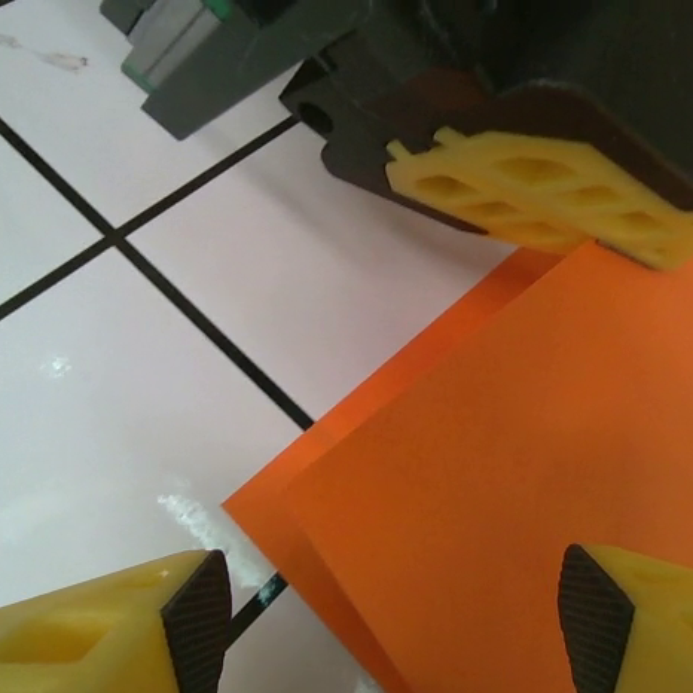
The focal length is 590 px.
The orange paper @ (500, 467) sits 0.026 m from the gripper's fingertips.
